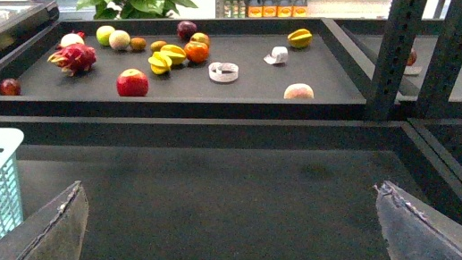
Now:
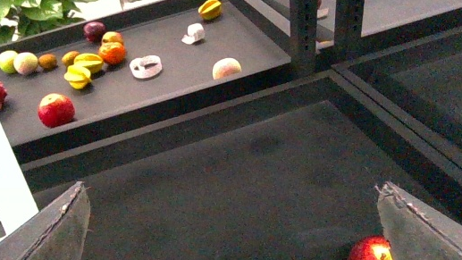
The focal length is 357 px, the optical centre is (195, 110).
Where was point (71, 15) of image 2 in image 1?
[169, 15]
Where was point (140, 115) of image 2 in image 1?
[205, 109]
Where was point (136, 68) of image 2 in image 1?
[214, 70]
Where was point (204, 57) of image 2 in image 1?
[280, 78]
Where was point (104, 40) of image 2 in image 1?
[192, 39]
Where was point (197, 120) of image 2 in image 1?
[257, 127]
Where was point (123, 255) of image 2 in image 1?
[152, 221]
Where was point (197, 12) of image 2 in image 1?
[286, 38]
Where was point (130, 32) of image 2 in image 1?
[217, 39]
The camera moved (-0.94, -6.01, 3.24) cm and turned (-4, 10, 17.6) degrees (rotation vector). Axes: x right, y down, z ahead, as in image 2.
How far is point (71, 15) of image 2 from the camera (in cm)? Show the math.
Same point in image 1: (169, 15)
Lens distortion: small
Corrected for the turn = (169, 15) rotated by (4, -10, -17.6) degrees = (71, 7)
Disparity in y = 7 - 15 = -8 px, too small to triangulate
Depth by eye ≈ 216.8 cm
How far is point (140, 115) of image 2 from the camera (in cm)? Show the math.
Same point in image 1: (205, 109)
Lens distortion: small
Corrected for the turn = (205, 109) rotated by (4, -10, -17.6) degrees = (139, 91)
Disparity in y = 91 - 115 = -24 px
Pixels from centre = 91 - 110 = -19 px
Depth = (focal length * move down - pixels from centre * move ahead) / disparity = (357 * (-6.01) - (-19) * 3.24) / (-24) = (-2145.57 - (-61.56)) / (-24) = -2084.01 / (-24) = 86.8 cm
